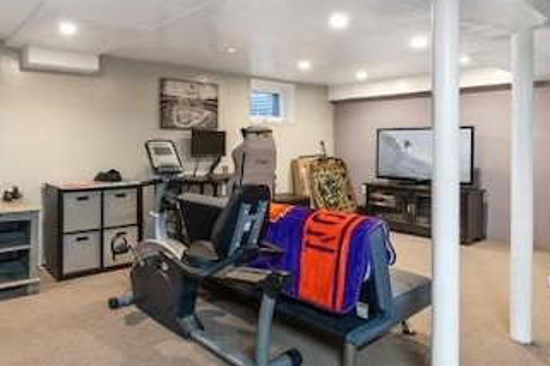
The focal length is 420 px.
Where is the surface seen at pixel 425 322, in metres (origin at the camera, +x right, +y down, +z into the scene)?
(1.01, 0.98, 3.42)

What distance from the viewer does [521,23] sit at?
2.97 m

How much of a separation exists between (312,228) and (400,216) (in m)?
4.12

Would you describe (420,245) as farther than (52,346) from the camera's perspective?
Yes

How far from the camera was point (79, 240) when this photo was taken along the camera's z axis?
3.85m

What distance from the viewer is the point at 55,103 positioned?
409cm

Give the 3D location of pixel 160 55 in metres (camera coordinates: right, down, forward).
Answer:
(-1.34, -1.47, 4.57)

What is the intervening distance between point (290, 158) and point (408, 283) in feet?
13.9

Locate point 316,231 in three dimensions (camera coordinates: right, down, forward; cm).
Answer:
(21, 29, 273)

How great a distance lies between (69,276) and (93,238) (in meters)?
0.41

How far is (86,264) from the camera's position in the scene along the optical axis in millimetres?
3908

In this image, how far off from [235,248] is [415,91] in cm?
497

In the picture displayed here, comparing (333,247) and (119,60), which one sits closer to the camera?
(333,247)

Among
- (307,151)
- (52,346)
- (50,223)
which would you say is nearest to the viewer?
(52,346)

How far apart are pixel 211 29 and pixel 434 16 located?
1983 millimetres

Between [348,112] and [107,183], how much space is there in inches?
187

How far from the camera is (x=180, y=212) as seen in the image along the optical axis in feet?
11.5

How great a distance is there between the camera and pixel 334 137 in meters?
7.85

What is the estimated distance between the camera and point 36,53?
11.9 ft

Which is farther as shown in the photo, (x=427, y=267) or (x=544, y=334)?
(x=427, y=267)

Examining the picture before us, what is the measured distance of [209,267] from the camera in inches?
97.2

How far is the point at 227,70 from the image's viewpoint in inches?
226

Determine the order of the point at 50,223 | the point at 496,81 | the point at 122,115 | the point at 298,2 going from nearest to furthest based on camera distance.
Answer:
the point at 298,2 < the point at 50,223 < the point at 122,115 < the point at 496,81
